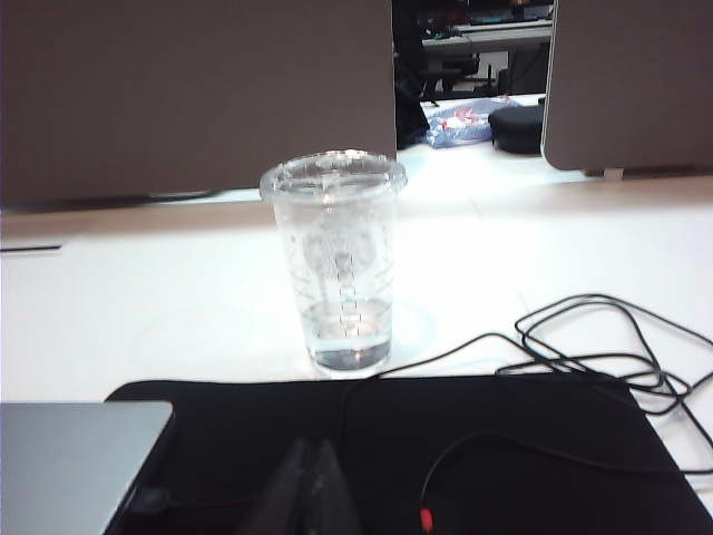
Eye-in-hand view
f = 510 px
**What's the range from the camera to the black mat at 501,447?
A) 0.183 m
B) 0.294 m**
B

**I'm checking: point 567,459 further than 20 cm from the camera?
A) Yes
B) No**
A

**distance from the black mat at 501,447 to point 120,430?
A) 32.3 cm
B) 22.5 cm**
B

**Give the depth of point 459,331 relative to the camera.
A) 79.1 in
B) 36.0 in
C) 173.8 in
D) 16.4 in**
D

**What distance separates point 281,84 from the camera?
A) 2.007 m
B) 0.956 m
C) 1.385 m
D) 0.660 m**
D

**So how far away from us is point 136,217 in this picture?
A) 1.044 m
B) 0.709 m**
B

